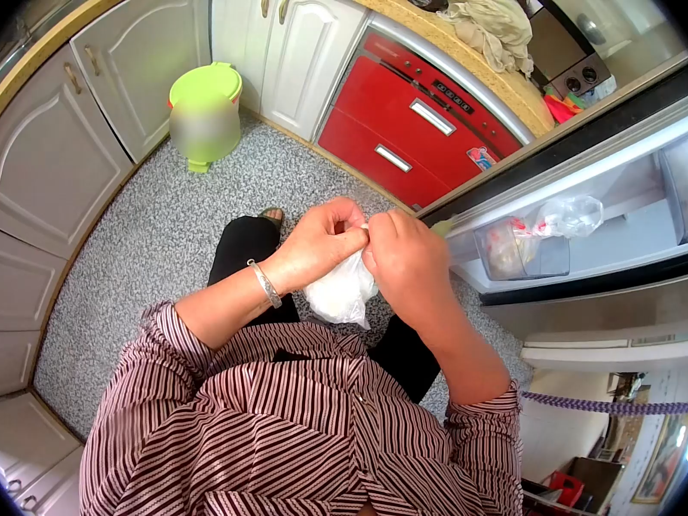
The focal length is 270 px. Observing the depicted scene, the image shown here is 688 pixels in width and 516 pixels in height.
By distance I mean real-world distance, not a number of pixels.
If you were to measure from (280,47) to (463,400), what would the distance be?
99.9 cm

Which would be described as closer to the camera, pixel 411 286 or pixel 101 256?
pixel 411 286

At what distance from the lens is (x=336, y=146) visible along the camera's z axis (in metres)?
1.004

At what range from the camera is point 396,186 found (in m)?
1.048

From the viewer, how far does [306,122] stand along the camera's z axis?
932 mm

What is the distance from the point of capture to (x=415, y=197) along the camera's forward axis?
3.417ft

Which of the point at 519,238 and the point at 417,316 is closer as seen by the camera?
the point at 417,316

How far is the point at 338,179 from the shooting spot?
1105 millimetres

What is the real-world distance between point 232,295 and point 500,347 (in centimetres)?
146.3

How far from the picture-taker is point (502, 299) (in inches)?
47.53

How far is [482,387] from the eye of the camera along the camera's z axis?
0.265 metres

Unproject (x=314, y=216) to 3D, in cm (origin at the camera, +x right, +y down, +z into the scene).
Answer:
(-3.1, -4.4, 27.9)

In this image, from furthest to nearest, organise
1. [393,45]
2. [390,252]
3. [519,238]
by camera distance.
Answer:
[393,45] > [519,238] > [390,252]

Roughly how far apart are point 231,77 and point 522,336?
6.309 feet

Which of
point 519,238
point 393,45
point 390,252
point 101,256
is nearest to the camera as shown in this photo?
point 390,252

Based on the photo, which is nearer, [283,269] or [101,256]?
[283,269]

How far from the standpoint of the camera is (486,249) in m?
0.463

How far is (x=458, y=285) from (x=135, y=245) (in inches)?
56.03

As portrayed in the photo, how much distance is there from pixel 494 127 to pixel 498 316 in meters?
1.038

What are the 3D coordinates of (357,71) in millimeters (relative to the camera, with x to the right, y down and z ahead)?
(77, -1032, 1199)

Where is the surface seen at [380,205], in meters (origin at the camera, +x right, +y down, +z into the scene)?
(0.158, -0.231, 1.138)

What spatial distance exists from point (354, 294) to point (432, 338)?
107 mm

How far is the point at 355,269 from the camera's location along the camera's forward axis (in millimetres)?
318
